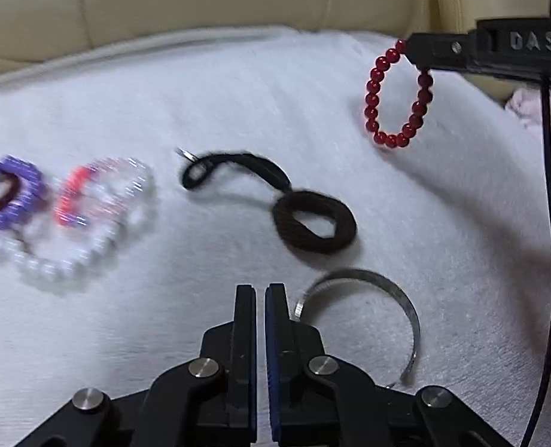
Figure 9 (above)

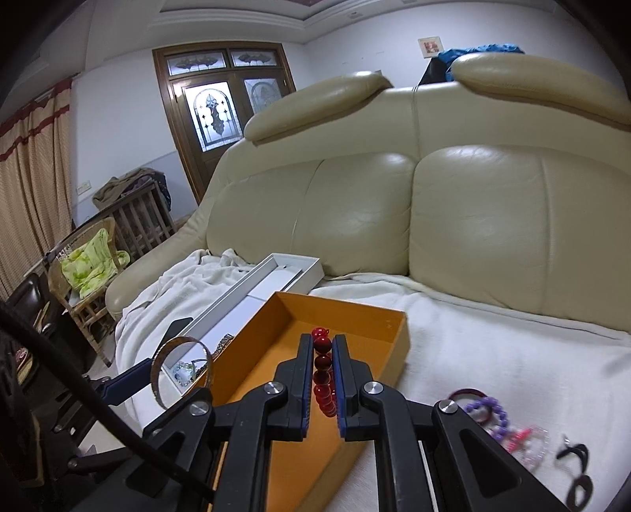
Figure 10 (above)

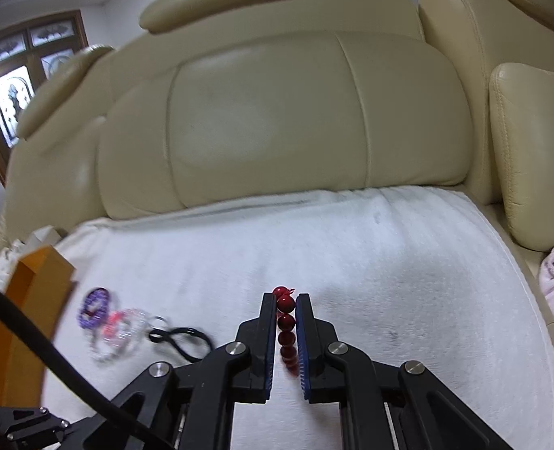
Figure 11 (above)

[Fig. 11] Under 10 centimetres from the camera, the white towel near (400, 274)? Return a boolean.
false
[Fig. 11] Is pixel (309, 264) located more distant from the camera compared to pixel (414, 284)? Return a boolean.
true
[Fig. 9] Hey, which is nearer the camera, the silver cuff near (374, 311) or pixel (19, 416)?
pixel (19, 416)
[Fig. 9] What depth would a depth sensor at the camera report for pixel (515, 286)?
about 18.8 centimetres
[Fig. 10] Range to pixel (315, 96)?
about 52.9 centimetres
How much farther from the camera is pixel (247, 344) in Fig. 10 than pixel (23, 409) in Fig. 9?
21.1 centimetres
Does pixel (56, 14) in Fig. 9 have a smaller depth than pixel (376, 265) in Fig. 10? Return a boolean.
true
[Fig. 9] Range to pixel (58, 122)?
about 21.7 centimetres
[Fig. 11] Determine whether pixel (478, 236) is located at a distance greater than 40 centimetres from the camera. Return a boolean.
false
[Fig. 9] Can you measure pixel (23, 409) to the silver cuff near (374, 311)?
about 16.3 centimetres
